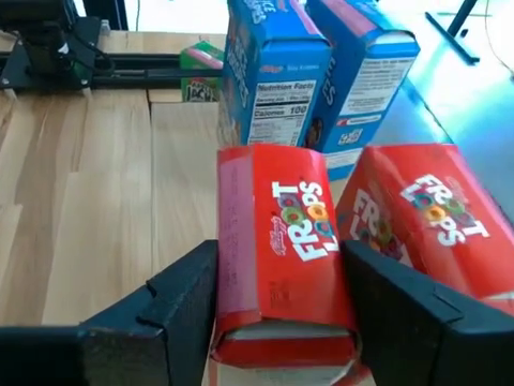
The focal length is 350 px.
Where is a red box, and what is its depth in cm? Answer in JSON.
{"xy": [285, 326], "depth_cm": 8.8}
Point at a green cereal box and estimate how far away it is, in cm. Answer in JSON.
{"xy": [199, 57], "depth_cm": 42.5}
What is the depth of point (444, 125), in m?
2.044
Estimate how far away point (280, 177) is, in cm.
10.6
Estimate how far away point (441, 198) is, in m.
0.119
